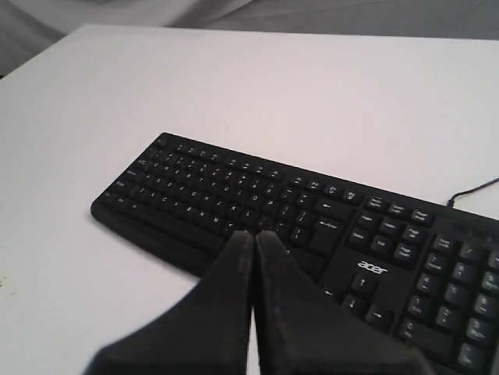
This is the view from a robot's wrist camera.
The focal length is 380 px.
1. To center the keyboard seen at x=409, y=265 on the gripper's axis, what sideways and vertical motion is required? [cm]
right by 12.4 cm / down by 9.7 cm
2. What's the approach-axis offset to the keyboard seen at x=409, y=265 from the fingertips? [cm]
15.1 cm
